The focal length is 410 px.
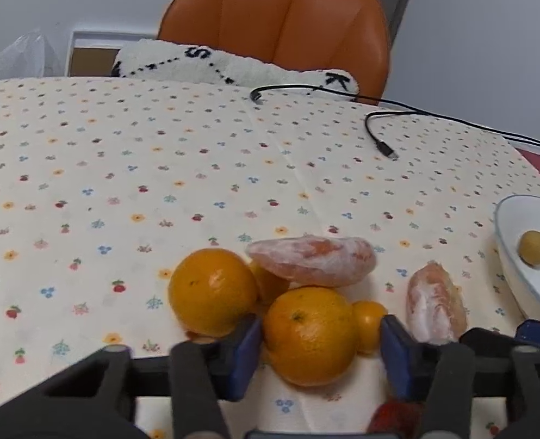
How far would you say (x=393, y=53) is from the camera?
5.403ft

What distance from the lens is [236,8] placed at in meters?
0.77

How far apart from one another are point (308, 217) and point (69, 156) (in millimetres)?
180

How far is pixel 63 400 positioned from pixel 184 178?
223mm

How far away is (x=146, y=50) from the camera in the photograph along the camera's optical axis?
703 millimetres

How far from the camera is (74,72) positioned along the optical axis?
1365mm

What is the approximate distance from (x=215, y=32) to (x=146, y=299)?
0.73m

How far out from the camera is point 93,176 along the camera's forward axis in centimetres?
25.9

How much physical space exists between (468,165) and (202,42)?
58.9 centimetres

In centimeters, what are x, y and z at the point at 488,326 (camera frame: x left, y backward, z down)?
(-13.1, -21.5, 6.5)

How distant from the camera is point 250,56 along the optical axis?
814 mm

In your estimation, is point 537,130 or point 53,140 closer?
point 53,140

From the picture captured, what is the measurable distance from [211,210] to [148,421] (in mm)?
144

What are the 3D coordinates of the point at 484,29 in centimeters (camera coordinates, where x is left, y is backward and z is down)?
(-70.6, -112.6, -66.0)

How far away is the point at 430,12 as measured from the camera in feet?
4.56

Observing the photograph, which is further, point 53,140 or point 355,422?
point 53,140

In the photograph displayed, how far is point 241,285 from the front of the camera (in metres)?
0.16

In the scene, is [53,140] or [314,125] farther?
[314,125]

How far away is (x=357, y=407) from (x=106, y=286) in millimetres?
131

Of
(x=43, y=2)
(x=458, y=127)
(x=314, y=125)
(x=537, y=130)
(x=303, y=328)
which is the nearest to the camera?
(x=303, y=328)

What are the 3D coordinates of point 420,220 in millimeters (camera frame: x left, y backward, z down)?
(-116, -299, 0)

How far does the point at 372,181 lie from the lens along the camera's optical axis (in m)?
0.33

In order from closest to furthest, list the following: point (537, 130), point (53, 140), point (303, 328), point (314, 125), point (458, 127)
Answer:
point (303, 328) < point (53, 140) < point (314, 125) < point (458, 127) < point (537, 130)
